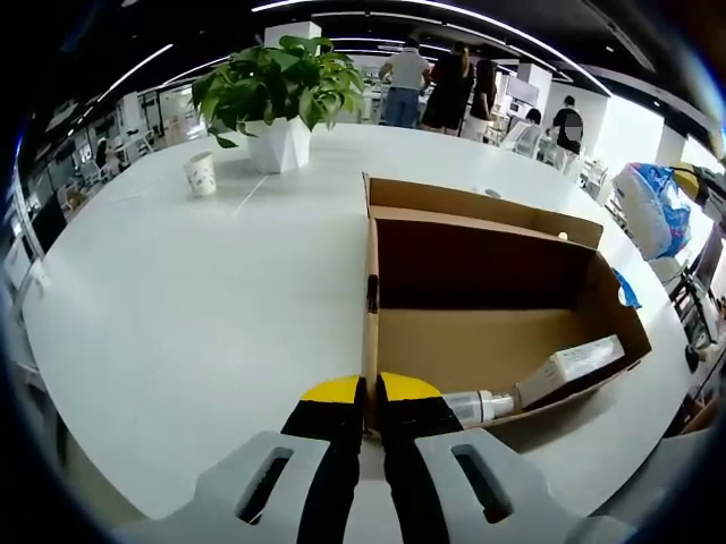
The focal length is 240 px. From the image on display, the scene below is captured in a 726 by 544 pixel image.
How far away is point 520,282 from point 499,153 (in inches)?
33.08

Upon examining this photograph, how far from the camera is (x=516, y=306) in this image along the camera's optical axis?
0.237m

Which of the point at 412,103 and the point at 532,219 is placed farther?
the point at 412,103

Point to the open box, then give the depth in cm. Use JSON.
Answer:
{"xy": [477, 341], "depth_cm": 20.7}

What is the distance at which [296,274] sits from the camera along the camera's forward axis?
0.270m

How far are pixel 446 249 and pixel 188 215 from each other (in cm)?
45.8

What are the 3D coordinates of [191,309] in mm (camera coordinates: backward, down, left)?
(-219, 48, 211)

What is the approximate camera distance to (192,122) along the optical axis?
1.217m

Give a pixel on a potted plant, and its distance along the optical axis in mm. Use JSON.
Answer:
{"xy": [278, 95], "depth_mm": 319}

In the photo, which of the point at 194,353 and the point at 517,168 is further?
the point at 517,168

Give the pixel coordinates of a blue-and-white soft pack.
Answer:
[649,206]

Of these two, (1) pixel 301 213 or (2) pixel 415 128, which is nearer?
(1) pixel 301 213

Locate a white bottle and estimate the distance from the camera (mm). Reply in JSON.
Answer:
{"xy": [477, 406], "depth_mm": 144}

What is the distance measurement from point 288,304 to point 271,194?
0.265 metres

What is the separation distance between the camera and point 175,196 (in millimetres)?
423

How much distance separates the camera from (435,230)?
0.191 m

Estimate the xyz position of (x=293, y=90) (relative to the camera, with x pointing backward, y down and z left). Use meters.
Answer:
(-0.316, -0.315, 0.137)

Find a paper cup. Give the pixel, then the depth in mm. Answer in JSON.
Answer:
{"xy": [201, 172], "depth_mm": 358}

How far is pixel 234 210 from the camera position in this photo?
1.208 ft

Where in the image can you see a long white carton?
(574,365)

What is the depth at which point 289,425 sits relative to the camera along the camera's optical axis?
0.065 metres

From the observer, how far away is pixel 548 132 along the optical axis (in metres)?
2.563

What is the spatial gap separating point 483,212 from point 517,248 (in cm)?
15.6
